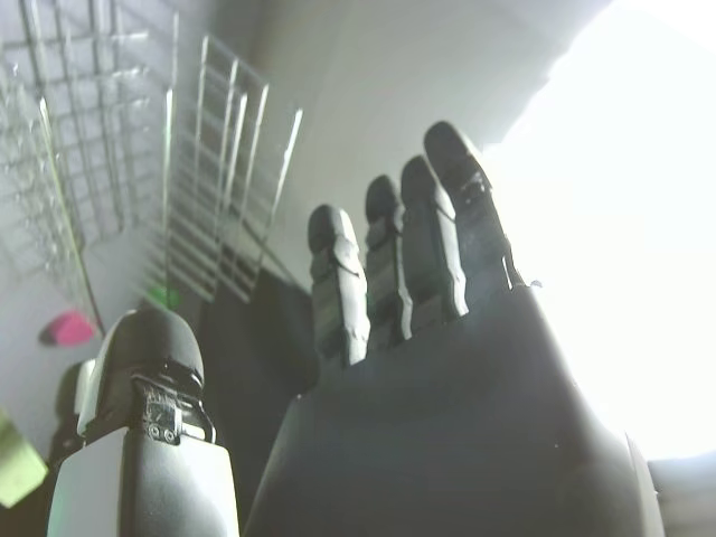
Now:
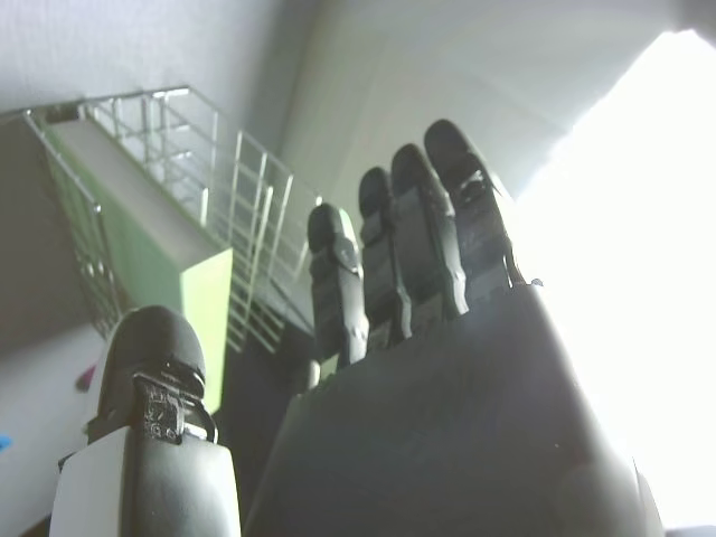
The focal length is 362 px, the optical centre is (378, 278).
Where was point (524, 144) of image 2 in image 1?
[518, 64]
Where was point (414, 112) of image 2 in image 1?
[400, 26]
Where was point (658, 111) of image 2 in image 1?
[660, 26]
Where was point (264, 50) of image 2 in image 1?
out of view
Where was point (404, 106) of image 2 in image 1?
[389, 20]
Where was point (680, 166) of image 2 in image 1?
[678, 88]
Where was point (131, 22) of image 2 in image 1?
out of view
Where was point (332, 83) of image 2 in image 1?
out of view
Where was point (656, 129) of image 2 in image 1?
[656, 46]
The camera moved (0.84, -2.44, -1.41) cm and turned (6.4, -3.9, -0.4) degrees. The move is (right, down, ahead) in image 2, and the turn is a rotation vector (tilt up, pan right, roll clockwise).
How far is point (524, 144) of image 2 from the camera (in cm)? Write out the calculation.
Match in image 1: (518, 64)
Lens distortion: small
With the camera's turn undone = (518, 64) rotated by (-6.4, 3.9, 0.4) degrees = (539, 111)
Disparity in y = 111 − 144 = -33 px
Pixels from centre = 111 − 278 = -167 px
Depth = (focal length × move down − pixels from centre × move ahead) / disparity = (362 × (-2.44) − (-167) × (-1.41)) / (-33) = (-883.28 − 235.47) / (-33) = -1118.75 / (-33) = 33.9 cm
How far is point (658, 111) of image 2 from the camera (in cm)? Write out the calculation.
Match in image 1: (660, 26)
Lens distortion: too large to triangulate
Depth by eye ≈ 27.1 cm
